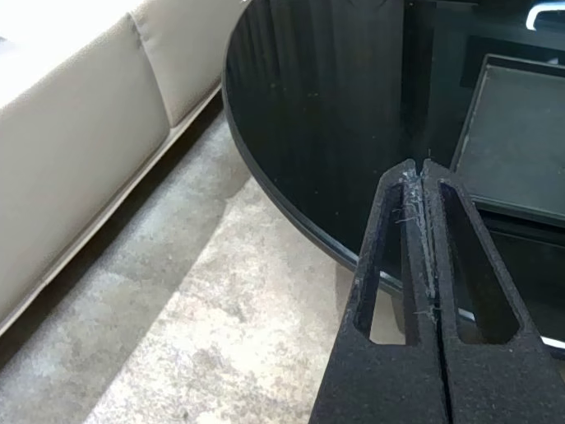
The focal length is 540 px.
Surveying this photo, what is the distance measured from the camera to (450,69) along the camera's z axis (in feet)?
2.117

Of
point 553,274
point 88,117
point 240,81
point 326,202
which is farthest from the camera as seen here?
point 88,117

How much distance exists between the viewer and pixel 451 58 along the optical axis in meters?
0.659

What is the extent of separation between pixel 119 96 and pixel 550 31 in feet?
2.251

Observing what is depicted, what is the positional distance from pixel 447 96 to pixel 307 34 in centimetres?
22.8

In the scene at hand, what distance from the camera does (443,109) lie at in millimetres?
592

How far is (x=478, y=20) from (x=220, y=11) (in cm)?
61.9

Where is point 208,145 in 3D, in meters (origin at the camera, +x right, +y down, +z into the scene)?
(-0.164, -0.151, 1.276)

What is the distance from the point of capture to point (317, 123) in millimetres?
598

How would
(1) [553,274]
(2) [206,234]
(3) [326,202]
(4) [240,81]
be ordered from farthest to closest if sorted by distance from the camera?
(2) [206,234], (4) [240,81], (3) [326,202], (1) [553,274]

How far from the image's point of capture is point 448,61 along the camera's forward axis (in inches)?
25.87

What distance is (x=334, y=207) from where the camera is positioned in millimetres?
505

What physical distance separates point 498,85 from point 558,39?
0.516ft

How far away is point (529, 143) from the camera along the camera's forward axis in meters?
0.522

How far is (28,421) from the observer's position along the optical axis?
888 mm

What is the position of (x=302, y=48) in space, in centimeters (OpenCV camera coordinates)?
(2.7, -21.4, 71.2)

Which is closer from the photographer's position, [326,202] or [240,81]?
[326,202]

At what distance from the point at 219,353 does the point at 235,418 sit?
11.6 cm

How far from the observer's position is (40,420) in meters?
0.887

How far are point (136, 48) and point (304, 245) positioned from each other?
1.488 ft

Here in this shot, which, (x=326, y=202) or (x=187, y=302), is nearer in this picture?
(x=326, y=202)

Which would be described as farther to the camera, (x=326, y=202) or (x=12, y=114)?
(x=12, y=114)

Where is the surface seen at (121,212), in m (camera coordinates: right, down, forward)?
(-0.324, 0.001, 1.174)
